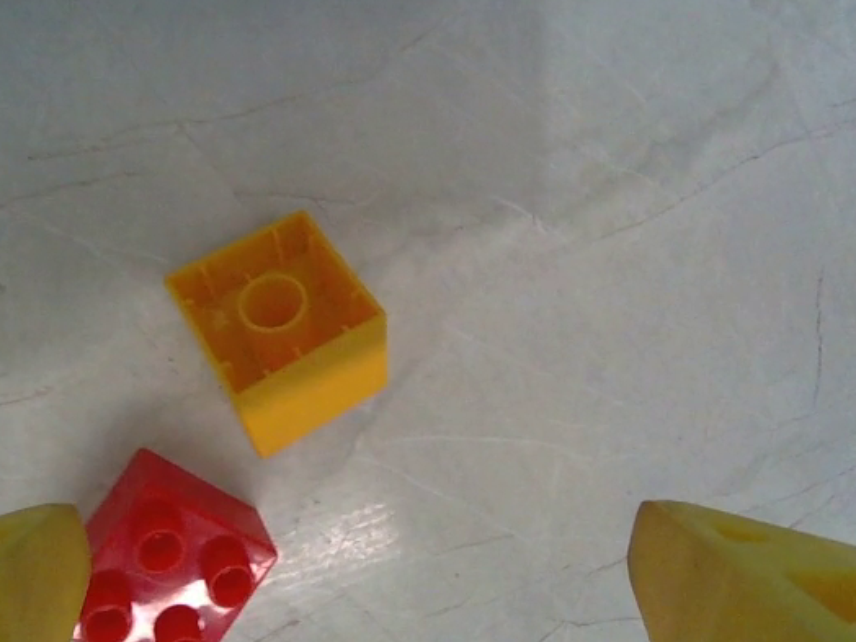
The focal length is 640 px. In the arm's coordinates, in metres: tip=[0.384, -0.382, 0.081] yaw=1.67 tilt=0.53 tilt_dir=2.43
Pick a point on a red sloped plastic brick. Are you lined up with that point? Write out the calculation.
Red sloped plastic brick: pixel (185, 552)
Where the gripper would land: (280, 453)
Offset right in the image ≈ -0.020 m
Offset up in the image ≈ -0.015 m
Image right, in the arm's axes = (cos(yaw), sin(yaw)) = (cos(1.67), sin(1.67)) = (-0.099, 0.995)
Image up, in the arm's axes = (-sin(yaw), cos(yaw)) = (-0.995, -0.099)
Move = offset right * image right + offset up * image up = -0.020 * (-0.099, 0.995) + (-0.015) * (-0.995, -0.099) = (0.017, -0.018) m
Goal = tip + move = (0.384, -0.382) + (0.017, -0.018) = (0.401, -0.400) m
Length of the move = sqrt(0.017^2 + (-0.018)^2) = 0.025 m
Lined up (within 0.02 m)? 0.025 >= 0.02, so no
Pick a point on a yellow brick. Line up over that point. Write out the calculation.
Yellow brick: pixel (289, 329)
Where the gripper would land: (280, 453)
Offset right in the image ≈ 0.000 m
Offset up in the image ≈ 0.026 m
Image right, in the arm's axes = (cos(yaw), sin(yaw)) = (cos(1.67), sin(1.67)) = (-0.099, 0.995)
Image up, in the arm's axes = (-sin(yaw), cos(yaw)) = (-0.995, -0.099)
Move = offset right * image right + offset up * image up = 0.000 * (-0.099, 0.995) + 0.026 * (-0.995, -0.099) = (-0.026, -0.003) m
Goal = tip + move = (0.384, -0.382) + (-0.026, -0.003) = (0.358, -0.385) m
Length of the move = sqrt((-0.026)^2 + (-0.003)^2) = 0.026 m
Lined up before the move (within 0.02 m)? 0.026 >= 0.02, so no
